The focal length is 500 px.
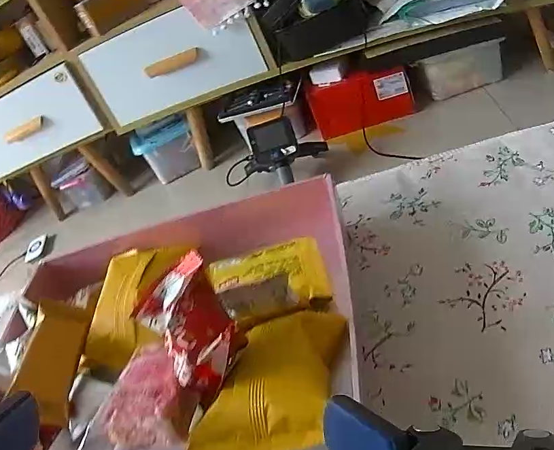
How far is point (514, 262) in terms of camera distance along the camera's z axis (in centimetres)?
29.0

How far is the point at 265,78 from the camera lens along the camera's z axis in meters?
1.05

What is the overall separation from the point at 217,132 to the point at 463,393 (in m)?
1.05

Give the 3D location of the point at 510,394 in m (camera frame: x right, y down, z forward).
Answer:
(0.122, 0.080, 0.227)

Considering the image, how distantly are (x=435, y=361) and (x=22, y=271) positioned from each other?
46.19 inches

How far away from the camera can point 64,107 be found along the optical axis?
1.05m

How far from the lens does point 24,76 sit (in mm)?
1031

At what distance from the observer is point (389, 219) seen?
0.36m

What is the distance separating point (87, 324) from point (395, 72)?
0.91 m

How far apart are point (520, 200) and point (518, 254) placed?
0.174 feet

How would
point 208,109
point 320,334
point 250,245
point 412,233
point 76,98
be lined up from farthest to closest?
1. point 208,109
2. point 76,98
3. point 250,245
4. point 412,233
5. point 320,334

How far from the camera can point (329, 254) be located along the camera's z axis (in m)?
0.35

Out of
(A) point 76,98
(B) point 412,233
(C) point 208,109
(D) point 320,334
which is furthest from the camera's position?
(C) point 208,109

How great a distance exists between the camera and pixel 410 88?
1088mm

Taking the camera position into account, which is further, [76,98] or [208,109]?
[208,109]

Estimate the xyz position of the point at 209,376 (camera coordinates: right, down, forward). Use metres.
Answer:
(-0.030, 0.069, 0.221)

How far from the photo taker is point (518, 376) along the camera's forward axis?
0.23 meters

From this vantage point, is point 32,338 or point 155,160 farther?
point 155,160

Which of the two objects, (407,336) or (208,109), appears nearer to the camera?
(407,336)

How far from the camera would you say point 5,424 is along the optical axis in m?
0.10

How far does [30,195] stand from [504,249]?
1.28m

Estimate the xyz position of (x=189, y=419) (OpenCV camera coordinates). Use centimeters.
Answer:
(-3.7, 8.6, 21.1)

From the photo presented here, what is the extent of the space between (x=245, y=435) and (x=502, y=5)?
1.02 m
